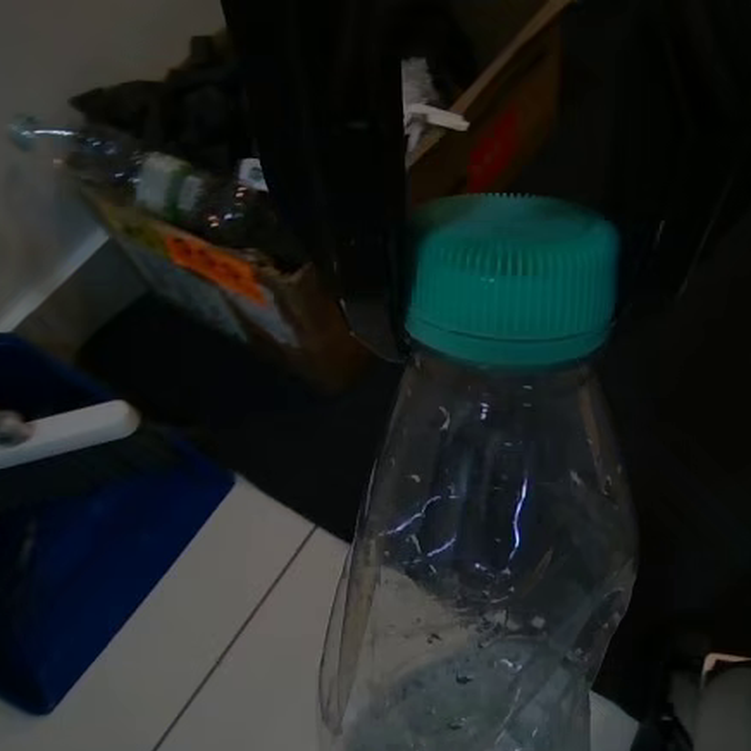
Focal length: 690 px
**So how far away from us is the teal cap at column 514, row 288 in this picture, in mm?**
It's about 76mm away.

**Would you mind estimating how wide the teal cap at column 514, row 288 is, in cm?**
Maybe 2.4cm.

